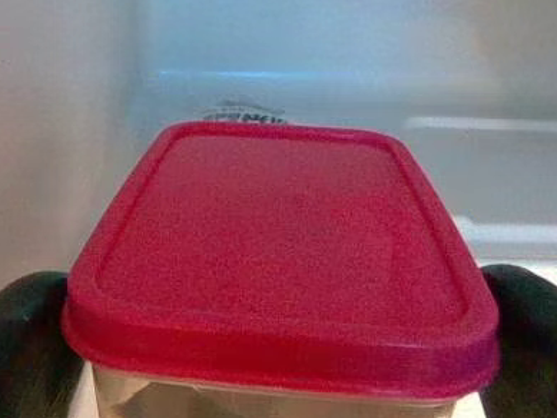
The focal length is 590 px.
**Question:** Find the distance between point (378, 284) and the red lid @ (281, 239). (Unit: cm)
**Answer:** 1.7 centimetres.

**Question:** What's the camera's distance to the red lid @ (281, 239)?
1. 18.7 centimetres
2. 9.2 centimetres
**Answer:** 2

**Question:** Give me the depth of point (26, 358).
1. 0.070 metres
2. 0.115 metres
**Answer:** 1

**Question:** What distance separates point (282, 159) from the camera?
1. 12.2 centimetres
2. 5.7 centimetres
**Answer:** 1

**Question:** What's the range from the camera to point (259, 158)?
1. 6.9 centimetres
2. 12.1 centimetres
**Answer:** 2

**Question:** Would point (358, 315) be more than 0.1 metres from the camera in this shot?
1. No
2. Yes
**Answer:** 1

